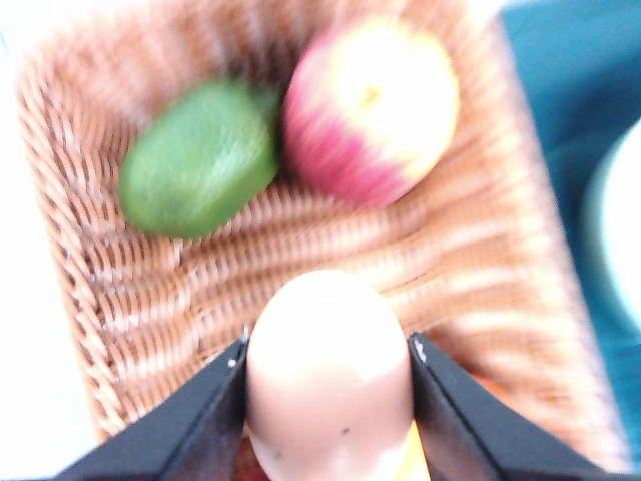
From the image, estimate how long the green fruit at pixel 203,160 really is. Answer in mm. 86mm
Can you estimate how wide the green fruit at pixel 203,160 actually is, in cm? 5.0cm
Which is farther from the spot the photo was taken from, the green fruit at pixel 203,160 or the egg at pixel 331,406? the green fruit
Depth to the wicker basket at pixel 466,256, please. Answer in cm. 22.1cm
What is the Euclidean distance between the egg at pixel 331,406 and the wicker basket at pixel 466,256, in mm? 138mm
